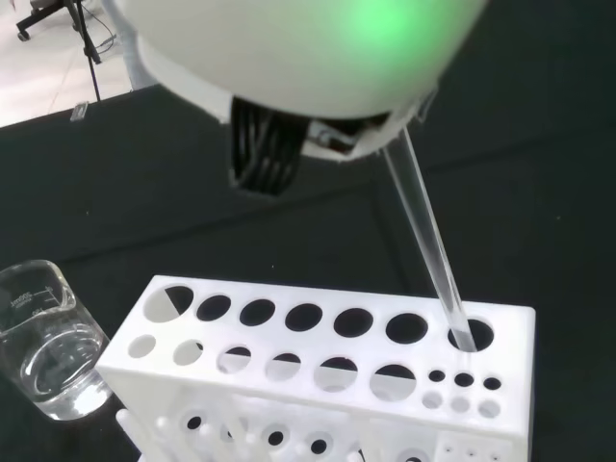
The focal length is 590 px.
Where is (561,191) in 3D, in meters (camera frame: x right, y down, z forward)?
(0.203, -0.033, 0.479)

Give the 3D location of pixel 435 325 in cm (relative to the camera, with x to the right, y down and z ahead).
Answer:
(6.4, 4.9, 30.4)

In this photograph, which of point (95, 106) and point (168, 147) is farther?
point (95, 106)

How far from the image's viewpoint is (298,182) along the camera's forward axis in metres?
0.568

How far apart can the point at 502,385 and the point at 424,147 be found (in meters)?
0.331

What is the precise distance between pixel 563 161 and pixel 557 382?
0.222 metres

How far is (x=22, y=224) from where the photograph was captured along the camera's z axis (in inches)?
24.61

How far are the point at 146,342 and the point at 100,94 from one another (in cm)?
262.8

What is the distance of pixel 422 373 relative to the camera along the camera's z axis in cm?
28.5

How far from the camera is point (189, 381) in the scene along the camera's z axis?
312mm

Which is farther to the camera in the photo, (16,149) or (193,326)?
(16,149)

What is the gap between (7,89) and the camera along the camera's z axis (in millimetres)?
3044

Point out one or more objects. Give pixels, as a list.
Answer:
- glass rod (429,243)

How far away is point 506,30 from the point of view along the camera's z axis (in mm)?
699

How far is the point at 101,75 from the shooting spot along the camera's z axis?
2.885 meters

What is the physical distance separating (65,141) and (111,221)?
0.216 metres

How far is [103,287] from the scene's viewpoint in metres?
0.519

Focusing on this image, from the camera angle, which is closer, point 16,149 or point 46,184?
point 46,184
